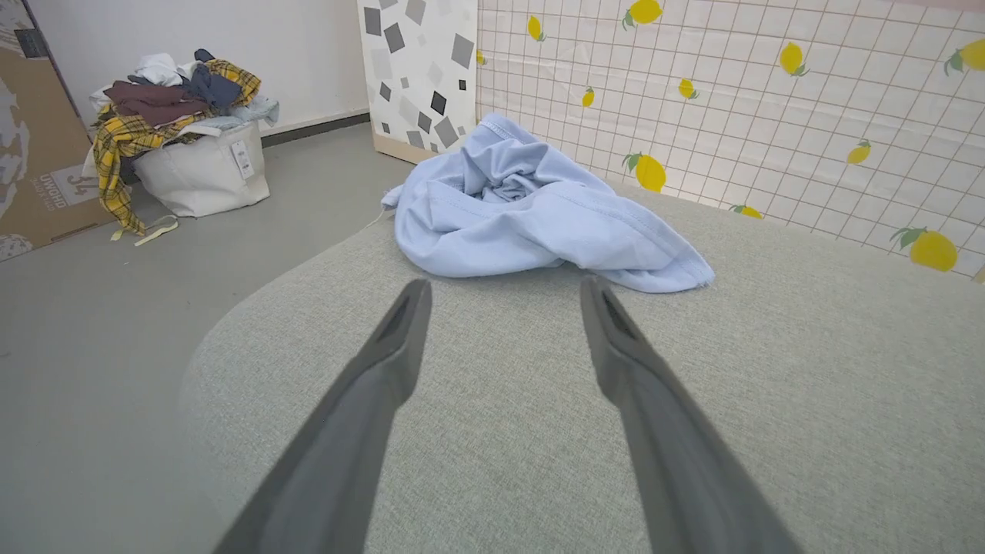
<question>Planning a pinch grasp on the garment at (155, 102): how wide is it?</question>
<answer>Approx. 95 millimeters.</answer>
